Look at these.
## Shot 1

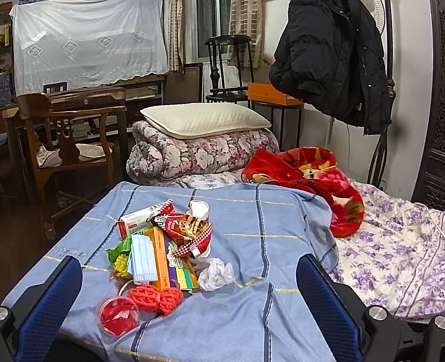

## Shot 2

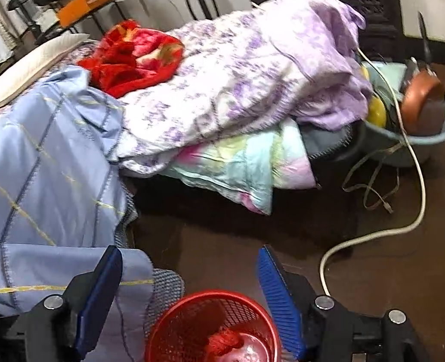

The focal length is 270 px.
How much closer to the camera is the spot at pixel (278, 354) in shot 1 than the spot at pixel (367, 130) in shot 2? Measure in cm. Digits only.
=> 25.7
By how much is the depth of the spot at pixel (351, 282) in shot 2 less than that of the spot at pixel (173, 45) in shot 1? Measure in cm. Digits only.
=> 238.3
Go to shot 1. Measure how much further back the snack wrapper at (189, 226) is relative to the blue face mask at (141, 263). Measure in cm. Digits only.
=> 6.1
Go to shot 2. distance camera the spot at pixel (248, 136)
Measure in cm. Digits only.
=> 39.3
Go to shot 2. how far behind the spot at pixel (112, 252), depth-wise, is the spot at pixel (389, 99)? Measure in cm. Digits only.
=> 44.9
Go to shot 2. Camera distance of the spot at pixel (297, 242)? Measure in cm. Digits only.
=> 59.6
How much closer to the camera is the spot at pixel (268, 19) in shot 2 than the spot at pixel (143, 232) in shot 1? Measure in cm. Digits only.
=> 8.3
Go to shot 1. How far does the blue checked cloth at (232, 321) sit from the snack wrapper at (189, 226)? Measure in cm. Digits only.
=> 15.7
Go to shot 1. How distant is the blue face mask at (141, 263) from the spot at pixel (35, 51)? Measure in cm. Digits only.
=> 317.7
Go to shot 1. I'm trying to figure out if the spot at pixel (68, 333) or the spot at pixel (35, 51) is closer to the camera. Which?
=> spot at pixel (68, 333)
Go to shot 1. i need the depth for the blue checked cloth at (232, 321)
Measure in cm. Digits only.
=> 31.8
